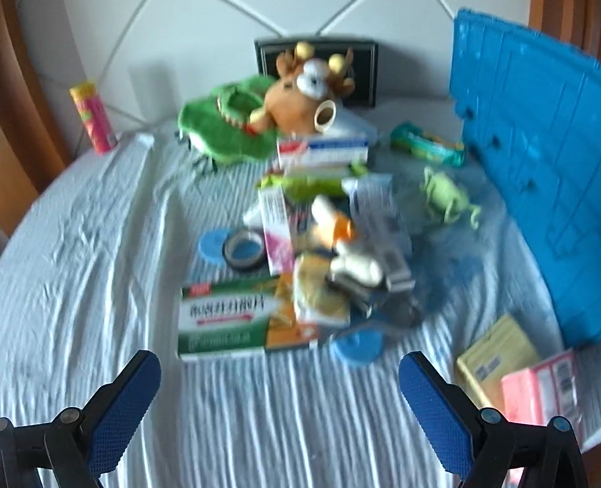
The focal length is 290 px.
Question: camera to the point at (341,308) distance pls
A. 135.3 cm
B. 79.9 cm
C. 27.8 cm
D. 47.2 cm
Answer: C.

Question: Let me know whether the point at (100,59) is farther from the camera than 110 cm.
A. No
B. Yes
Answer: A.

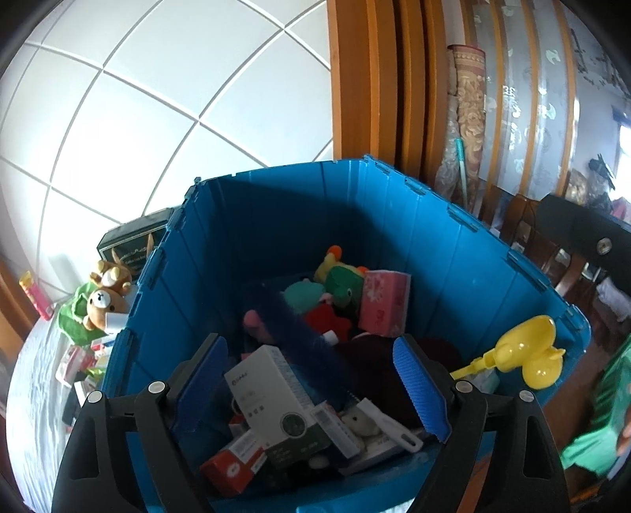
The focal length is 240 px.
Question: camera to the point at (133,166) distance pls
A. 56.1 cm
B. 29.7 cm
C. 199.6 cm
D. 105.8 cm
Answer: A.

Question: Let me know whether the point at (209,105) is farther from the camera than 30 cm.
A. No
B. Yes
Answer: B.

